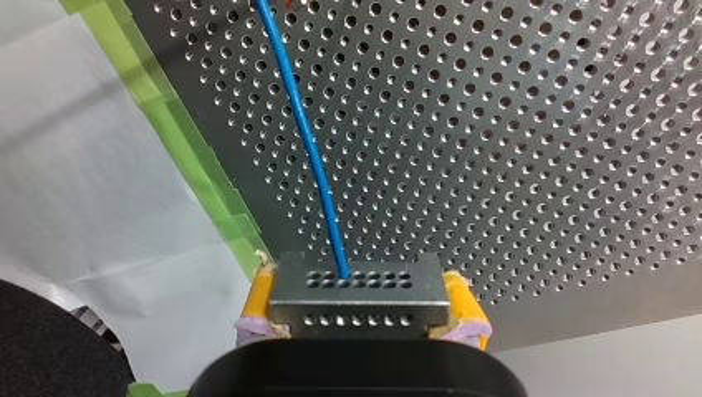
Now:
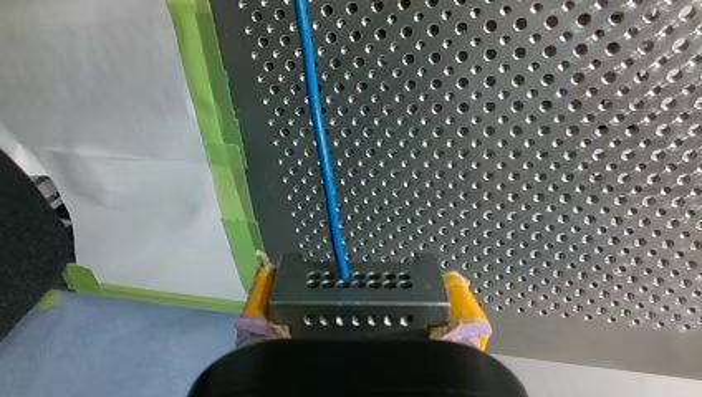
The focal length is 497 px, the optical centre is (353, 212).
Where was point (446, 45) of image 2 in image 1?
[404, 45]
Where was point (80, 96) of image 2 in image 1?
[90, 219]
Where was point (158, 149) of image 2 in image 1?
[174, 244]
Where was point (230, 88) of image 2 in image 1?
[220, 161]
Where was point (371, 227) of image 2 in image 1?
[399, 249]
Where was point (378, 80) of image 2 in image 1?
[353, 102]
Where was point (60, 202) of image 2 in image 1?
[105, 327]
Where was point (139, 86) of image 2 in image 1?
[139, 190]
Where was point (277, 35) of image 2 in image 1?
[245, 96]
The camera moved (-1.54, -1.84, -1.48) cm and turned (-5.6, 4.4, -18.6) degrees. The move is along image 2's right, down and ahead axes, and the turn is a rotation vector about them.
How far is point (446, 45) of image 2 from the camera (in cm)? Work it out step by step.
Match in image 1: (404, 45)
Lens distortion: small
Corrected for the turn = (404, 45) rotated by (5.6, -4.4, 18.6) degrees = (427, 12)
Disparity in y = 12 - 45 = -33 px
Pixels from centre = 12 - 212 = -200 px
Depth = (focal length · move down - pixels from centre · move ahead) / disparity = (497 · (-1.84) - (-200) · (-1.48)) / (-33) = (-914.48 - 296) / (-33) = -1210.48 / (-33) = 36.7 cm
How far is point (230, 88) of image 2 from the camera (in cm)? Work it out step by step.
Match in image 1: (220, 161)
Lens distortion: small
Corrected for the turn = (220, 161) rotated by (5.6, -4.4, 18.6) degrees = (208, 62)
Disparity in y = 62 - 88 = -26 px
Pixels from centre = 62 - 212 = -150 px
Depth = (focal length · move down - pixels from centre · move ahead) / disparity = (497 · (-1.84) - (-150) · (-1.48)) / (-26) = (-914.48 - 222) / (-26) = -1136.48 / (-26) = 43.7 cm
